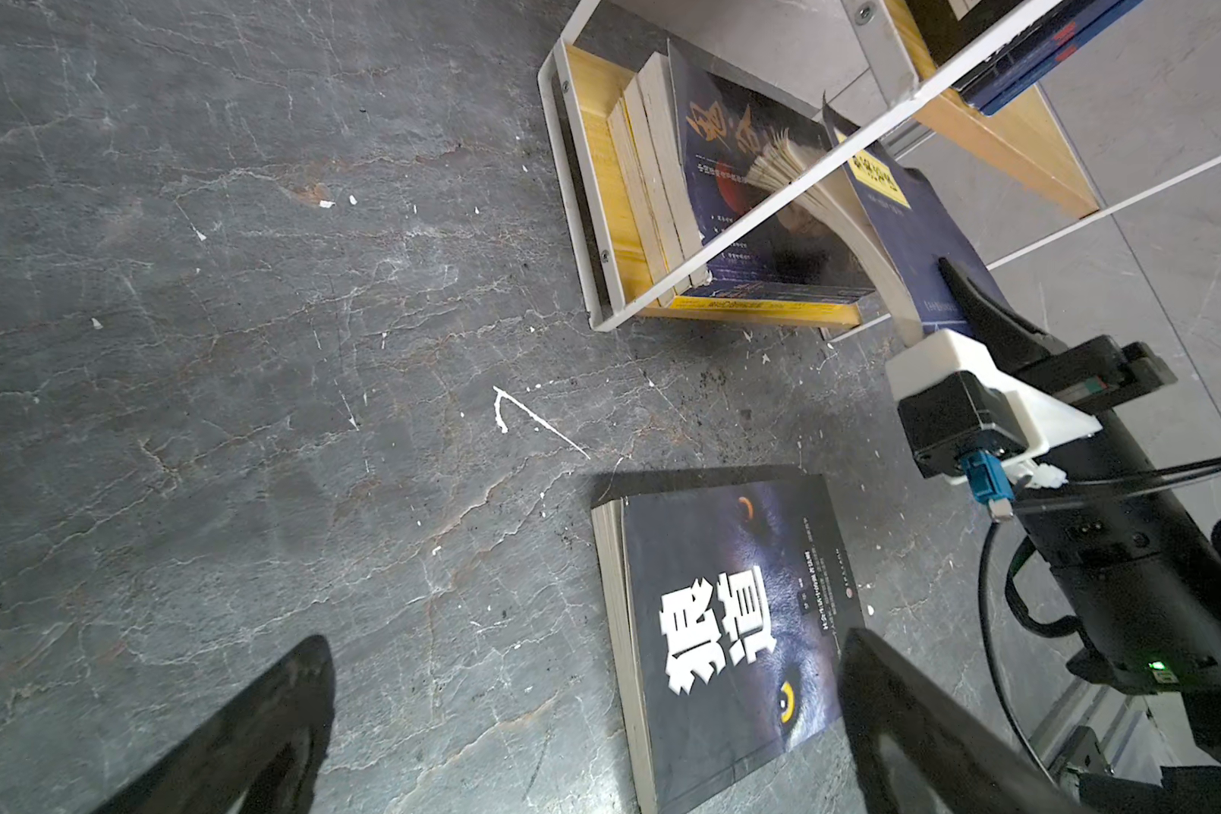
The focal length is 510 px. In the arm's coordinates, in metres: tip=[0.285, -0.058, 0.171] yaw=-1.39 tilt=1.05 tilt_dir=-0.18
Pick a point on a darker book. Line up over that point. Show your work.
Darker book: at (723, 566)
Where the gripper would land: (399, 666)
Offset right in the image ≈ 0.179 m
Offset up in the image ≈ 0.049 m
Image right, in the arm's axes = (cos(yaw), sin(yaw)) = (cos(-1.39), sin(-1.39)) = (0.180, -0.984)
Image up, in the arm's axes = (-sin(yaw), cos(yaw)) = (0.984, 0.180)
Move = offset right × image right + offset up × image up = 0.179 × (0.180, -0.984) + 0.049 × (0.984, 0.180) = (0.080, -0.167) m
Target = tip + move = (0.285, -0.058) + (0.080, -0.167) = (0.365, -0.225) m
Distance to move = √(0.080² + (-0.167)²) = 0.185 m
Already lined up (within 0.02 m)? 0.185 ≥ 0.02, so no
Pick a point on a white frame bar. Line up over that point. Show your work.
White frame bar: at (981, 54)
Where the gripper would land: (399, 666)
Offset right in the image ≈ 0.115 m
Offset up in the image ≈ 0.172 m
Image right, in the arm's axes = (cos(yaw), sin(yaw)) = (cos(-1.39), sin(-1.39)) = (0.180, -0.984)
Image up, in the arm's axes = (-sin(yaw), cos(yaw)) = (0.984, 0.180)
Move = offset right × image right + offset up × image up = 0.115 × (0.180, -0.984) + 0.172 × (0.984, 0.180) = (0.190, -0.082) m
Target = tip + move = (0.285, -0.058) + (0.190, -0.082) = (0.475, -0.140) m
Distance to move = √(0.190² + (-0.082)²) = 0.207 m
Already lined up (within 0.02 m)? 0.207 ≥ 0.02, so no
